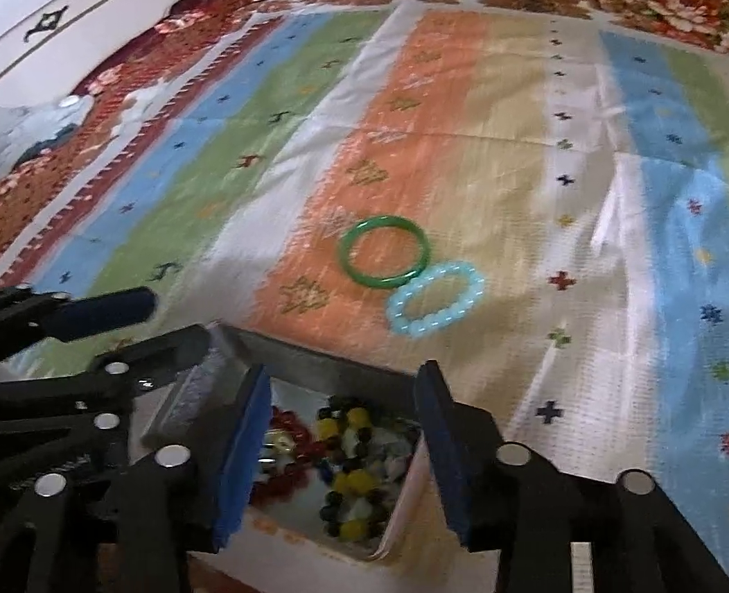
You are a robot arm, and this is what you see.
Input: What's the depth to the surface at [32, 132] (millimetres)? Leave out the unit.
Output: 588
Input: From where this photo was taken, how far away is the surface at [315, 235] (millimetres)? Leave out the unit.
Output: 367
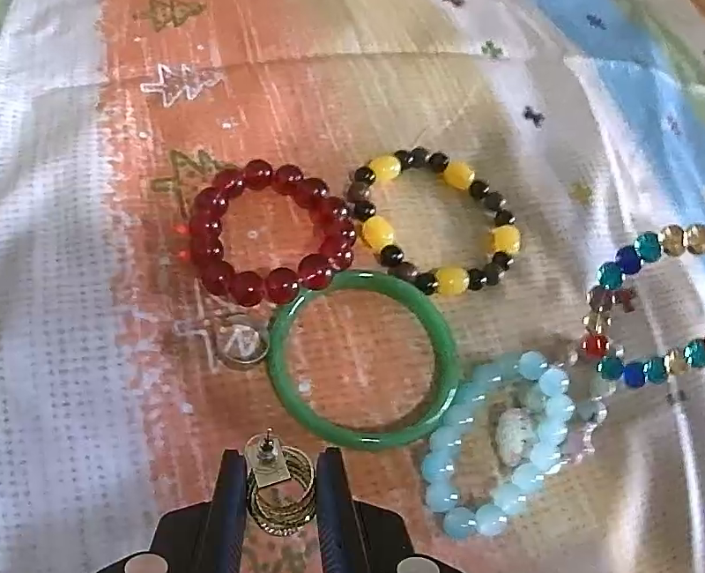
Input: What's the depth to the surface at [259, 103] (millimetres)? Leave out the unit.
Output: 257
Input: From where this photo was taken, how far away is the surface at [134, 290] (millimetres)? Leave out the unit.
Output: 194
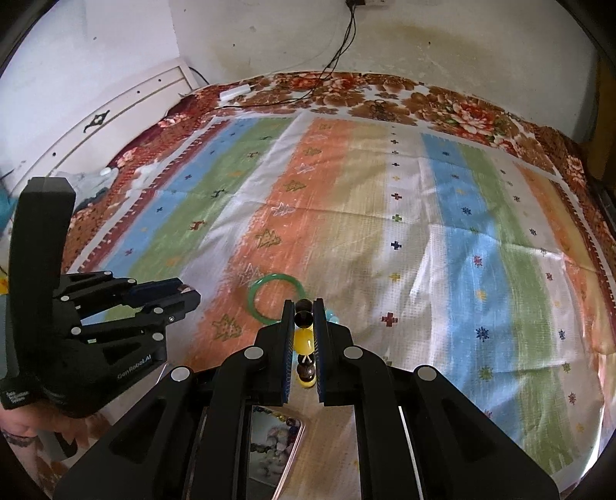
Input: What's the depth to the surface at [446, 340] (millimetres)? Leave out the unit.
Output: 239
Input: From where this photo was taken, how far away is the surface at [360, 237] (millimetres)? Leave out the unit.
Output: 346
